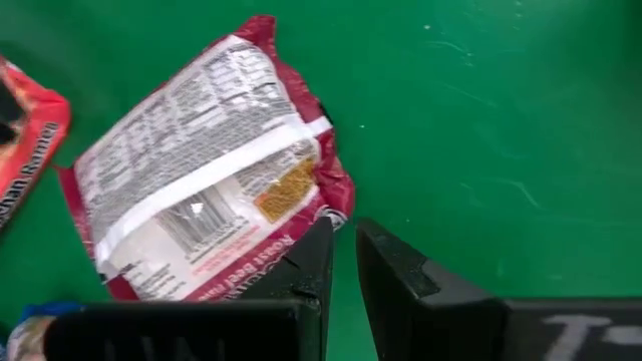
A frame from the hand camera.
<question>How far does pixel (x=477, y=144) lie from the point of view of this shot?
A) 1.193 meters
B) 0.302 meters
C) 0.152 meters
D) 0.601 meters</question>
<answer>C</answer>
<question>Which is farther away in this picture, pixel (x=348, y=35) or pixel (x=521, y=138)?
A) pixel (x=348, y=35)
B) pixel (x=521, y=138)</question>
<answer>A</answer>
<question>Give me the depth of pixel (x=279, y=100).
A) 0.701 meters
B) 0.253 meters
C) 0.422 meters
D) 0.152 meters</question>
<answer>D</answer>
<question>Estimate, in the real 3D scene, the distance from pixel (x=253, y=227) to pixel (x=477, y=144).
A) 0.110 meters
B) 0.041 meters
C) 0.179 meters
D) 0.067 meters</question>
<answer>A</answer>
